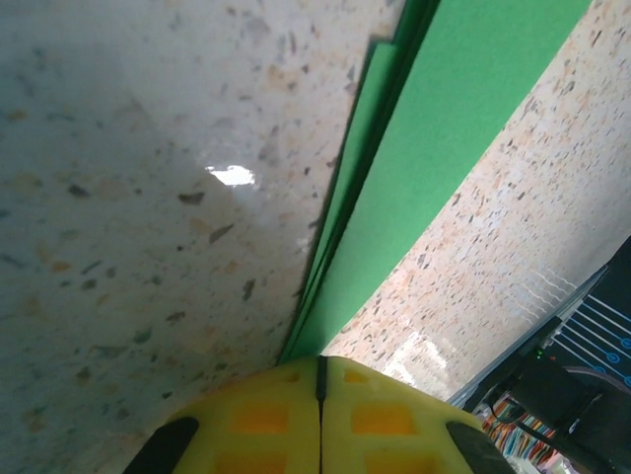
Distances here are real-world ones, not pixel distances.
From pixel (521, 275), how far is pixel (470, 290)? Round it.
Around 7 cm
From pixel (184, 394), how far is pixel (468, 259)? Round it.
Around 10 cm
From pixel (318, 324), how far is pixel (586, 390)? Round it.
Around 45 cm
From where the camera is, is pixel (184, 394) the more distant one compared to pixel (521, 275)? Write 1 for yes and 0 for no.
0
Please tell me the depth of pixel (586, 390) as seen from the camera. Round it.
Around 40 cm
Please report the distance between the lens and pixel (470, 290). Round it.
Around 15 cm
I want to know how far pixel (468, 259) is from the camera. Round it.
Around 13 cm
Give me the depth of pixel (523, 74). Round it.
Around 8 cm
